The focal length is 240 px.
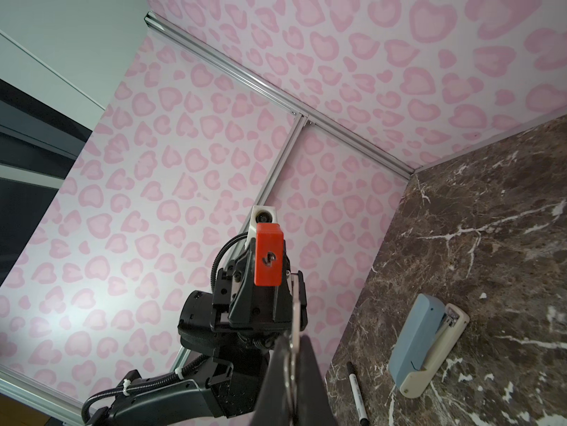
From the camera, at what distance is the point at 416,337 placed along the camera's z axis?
0.355 m

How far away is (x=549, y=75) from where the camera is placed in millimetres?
355

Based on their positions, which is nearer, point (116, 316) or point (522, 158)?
point (522, 158)

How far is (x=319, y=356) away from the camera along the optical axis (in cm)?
75.2

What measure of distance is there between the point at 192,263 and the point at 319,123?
0.579 metres

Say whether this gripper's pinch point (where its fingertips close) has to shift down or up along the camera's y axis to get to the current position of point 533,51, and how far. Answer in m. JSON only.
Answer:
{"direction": "up", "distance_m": 0.274}

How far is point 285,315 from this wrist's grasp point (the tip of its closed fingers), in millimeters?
148

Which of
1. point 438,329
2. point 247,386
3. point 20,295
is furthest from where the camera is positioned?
point 20,295

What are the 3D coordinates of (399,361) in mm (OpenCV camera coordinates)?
(184, 221, 372)

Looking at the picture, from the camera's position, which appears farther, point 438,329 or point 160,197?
point 160,197

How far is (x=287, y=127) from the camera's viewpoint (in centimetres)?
79.1

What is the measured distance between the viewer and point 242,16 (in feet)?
1.944

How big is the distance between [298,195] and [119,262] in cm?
57.7

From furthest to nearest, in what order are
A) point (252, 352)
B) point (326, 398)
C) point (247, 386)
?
point (252, 352), point (247, 386), point (326, 398)

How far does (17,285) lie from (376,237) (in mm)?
1083

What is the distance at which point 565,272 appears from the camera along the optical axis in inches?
10.43

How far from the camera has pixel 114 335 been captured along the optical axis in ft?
2.345

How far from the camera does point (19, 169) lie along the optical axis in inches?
67.82

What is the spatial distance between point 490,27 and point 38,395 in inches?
48.81

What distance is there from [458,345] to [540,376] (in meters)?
0.106

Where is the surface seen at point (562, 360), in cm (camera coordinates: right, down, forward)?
(28.8, 14.2, 23.5)

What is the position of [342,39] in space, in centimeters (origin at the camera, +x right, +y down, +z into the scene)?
(12.4, -34.0, 49.9)

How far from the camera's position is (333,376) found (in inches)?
24.84

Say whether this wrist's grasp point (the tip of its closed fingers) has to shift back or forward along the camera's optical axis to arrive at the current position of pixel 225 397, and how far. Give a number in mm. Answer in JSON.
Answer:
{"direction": "forward", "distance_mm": 227}

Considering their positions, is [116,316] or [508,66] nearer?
[508,66]

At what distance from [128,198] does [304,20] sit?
67.1cm

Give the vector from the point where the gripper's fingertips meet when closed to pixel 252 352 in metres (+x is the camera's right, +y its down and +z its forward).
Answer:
(-0.045, 0.132, 0.240)
